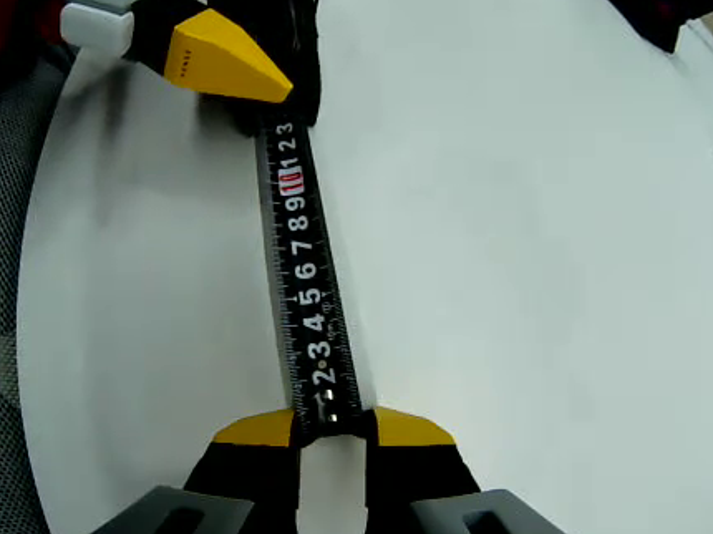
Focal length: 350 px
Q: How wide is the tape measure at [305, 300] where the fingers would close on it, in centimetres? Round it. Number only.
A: 2
